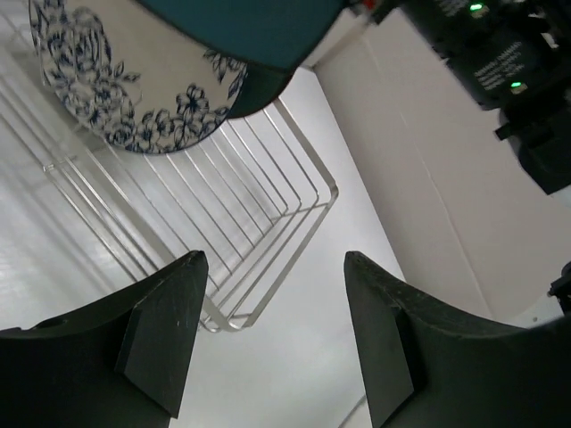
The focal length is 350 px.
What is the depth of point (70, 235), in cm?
31.9
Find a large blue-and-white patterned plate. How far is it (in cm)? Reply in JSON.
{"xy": [139, 84], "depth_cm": 34.3}
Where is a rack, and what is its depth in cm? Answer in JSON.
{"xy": [246, 196], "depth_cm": 53.1}
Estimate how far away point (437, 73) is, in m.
0.801
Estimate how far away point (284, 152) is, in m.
0.666
